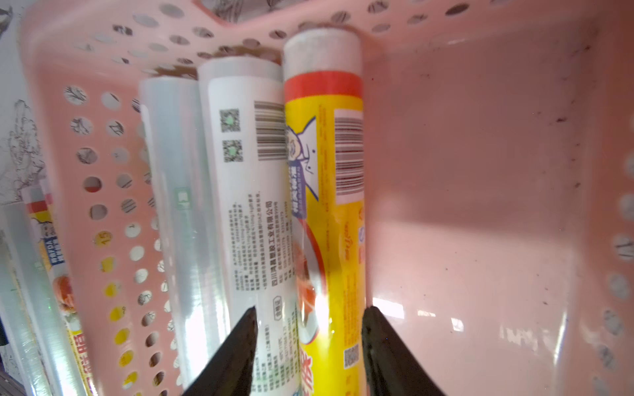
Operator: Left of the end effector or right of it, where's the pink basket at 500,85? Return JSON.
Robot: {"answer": "right"}
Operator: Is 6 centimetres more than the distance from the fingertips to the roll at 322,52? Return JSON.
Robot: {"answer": false}
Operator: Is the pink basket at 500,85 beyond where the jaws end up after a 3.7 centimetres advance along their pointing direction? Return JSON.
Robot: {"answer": true}
